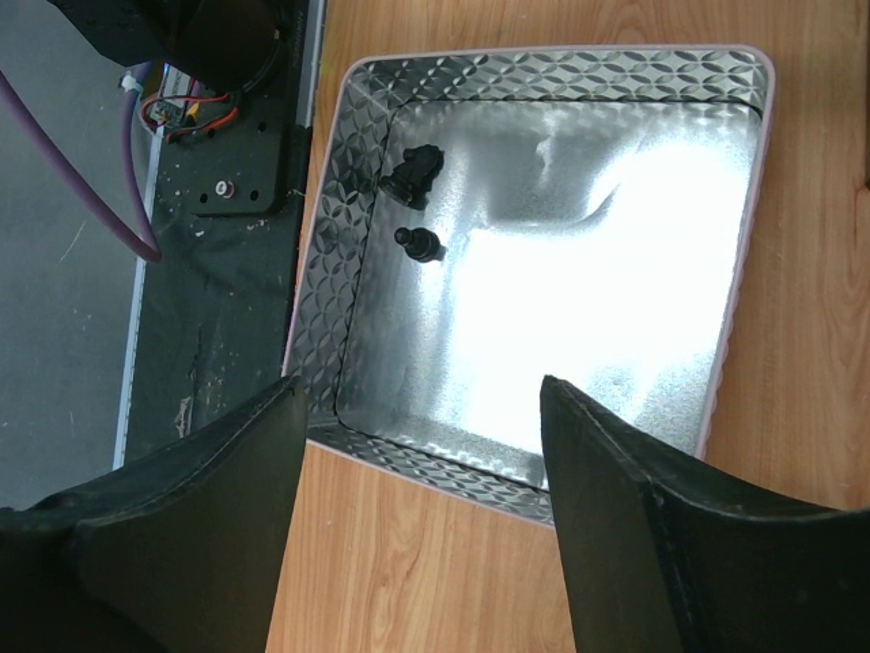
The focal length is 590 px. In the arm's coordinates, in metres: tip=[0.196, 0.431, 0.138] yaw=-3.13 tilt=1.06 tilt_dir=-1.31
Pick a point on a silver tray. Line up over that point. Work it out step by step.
Silver tray: pixel (590, 207)
Where the gripper would land: (525, 395)
Offset right in the image ~ 0.032 m
Offset up in the image ~ 0.081 m
Image right, in the arm's axes = (cos(yaw), sin(yaw)) = (cos(-3.13), sin(-3.13)) = (-1.000, -0.012)
Image up, in the arm's axes = (-sin(yaw), cos(yaw)) = (0.012, -1.000)
Move = offset right * image right + offset up * image up = 0.032 * (-1.000, -0.012) + 0.081 * (0.012, -1.000) = (-0.031, -0.081) m
Target = tip + move = (0.196, 0.431) + (-0.031, -0.081) = (0.165, 0.350) m
Distance to move = sqrt((-0.031)**2 + (-0.081)**2) = 0.087 m
Already lined up (within 0.02 m)? 0.087 >= 0.02, so no
